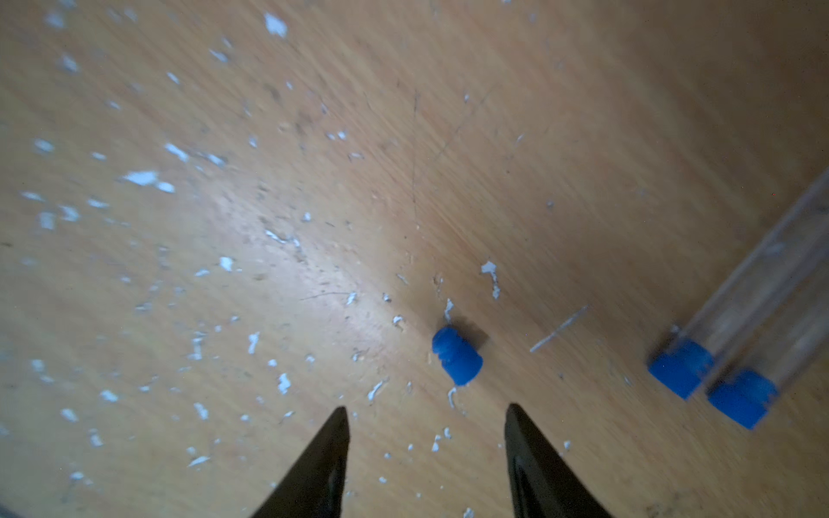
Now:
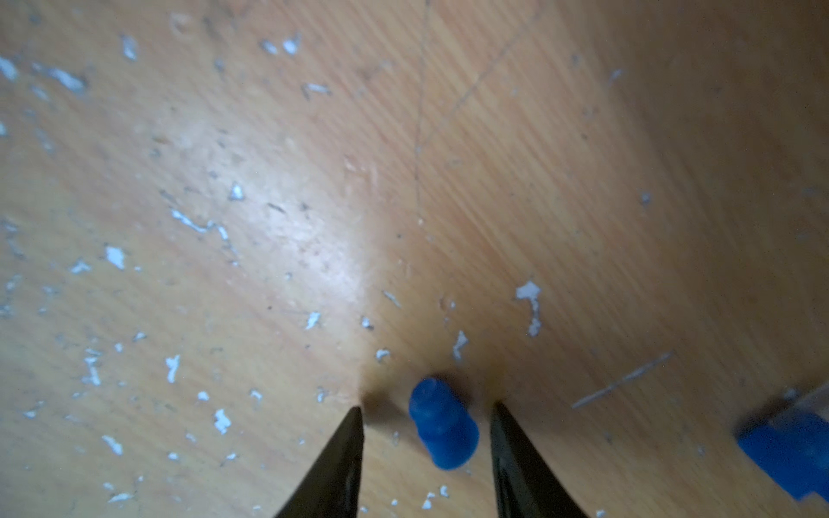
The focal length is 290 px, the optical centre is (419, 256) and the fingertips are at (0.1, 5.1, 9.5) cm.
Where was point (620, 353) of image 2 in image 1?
[555, 307]
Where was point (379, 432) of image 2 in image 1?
[397, 384]
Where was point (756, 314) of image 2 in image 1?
[635, 273]
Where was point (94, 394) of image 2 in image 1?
[194, 368]
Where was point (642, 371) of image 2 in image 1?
[572, 319]
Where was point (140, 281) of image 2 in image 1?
[240, 279]
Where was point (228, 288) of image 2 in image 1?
[297, 279]
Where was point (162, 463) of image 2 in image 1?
[235, 425]
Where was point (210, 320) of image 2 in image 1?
[283, 303]
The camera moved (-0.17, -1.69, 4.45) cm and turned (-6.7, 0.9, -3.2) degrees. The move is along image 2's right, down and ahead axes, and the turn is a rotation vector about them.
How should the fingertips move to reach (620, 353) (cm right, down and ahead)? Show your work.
Same point in image 1: (555, 307)
Lens distortion: small
Without the rotation = (555, 307) rotated by (6.7, -0.9, 3.2) degrees = (545, 280)
Shift in x = 545 − 620 = -75 px
Pixels from centre = 545 − 419 = 126 px
Depth = (focal length × move right − pixels from centre × move ahead) ÷ shift = (290 × (-0.17) − 126 × 4.45) ÷ (-75) = (-49.3 − 560.7) ÷ (-75) = -610 ÷ (-75) = 8.1 cm
Right of the camera ≈ 5.6 cm
Down from the camera ≈ 2.5 cm
From the fingertips = (right, down, depth) − fingertips = (5.6, 2.5, 8.1) − (0.1, 5.1, 9.5) = (5.5, -2.6, -1.4) cm
Between the fingers? no
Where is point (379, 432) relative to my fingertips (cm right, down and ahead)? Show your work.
Same point in image 1: (397, 384)
Lens distortion: small
Without the rotation = (397, 384) rotated by (6.7, -0.9, 3.2) degrees = (388, 344)
Shift in y = 344 − 432 = -88 px
Pixels from centre = 344 − 256 = 88 px
Depth = (focal length × move down − pixels from centre × move ahead) ÷ shift = (290 × (-1.69) − 88 × 4.45) ÷ (-88) = (-490.1 − 391.6) ÷ (-88) = -881.7 ÷ (-88) = 10.0 cm
Right of the camera ≈ -1.4 cm
Down from the camera ≈ 5.7 cm
From the fingertips = (right, down, depth) − fingertips = (-1.4, 5.7, 10.0) − (0.1, 5.1, 9.5) = (-1.5, 0.6, 0.5) cm
Between the fingers? yes
